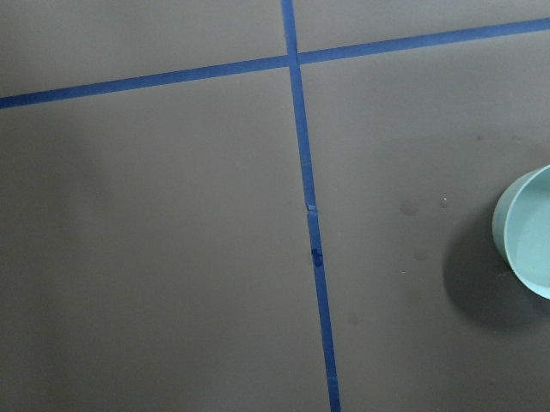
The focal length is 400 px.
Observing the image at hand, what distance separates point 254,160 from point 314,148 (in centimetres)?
5.5

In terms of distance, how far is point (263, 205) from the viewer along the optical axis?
0.36 m

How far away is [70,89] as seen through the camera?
1.178 ft

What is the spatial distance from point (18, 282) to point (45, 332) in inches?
2.15

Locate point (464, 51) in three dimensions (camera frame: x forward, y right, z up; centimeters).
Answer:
(34.3, 16.3, 13.5)

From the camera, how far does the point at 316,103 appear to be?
13.88 inches

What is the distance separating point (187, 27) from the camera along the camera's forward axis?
13.76 inches

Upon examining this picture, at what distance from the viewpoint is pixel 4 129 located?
0.36 meters

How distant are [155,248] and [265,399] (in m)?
0.18

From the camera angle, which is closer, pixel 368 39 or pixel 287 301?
pixel 368 39

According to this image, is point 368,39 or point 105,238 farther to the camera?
point 105,238

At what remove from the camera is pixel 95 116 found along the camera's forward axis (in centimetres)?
36.1

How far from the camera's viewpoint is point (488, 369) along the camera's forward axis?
37.3cm

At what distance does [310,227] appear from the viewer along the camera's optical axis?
0.36m

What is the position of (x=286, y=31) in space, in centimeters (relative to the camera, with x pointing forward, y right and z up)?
(34.7, 1.0, 15.4)

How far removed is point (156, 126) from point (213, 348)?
21.4 centimetres

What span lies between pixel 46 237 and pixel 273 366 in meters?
0.25

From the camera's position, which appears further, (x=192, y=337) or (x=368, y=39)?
(x=192, y=337)

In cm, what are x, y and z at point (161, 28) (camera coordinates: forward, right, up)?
(35.0, -9.9, 15.8)

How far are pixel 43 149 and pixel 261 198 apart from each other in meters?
0.20

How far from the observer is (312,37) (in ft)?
1.14
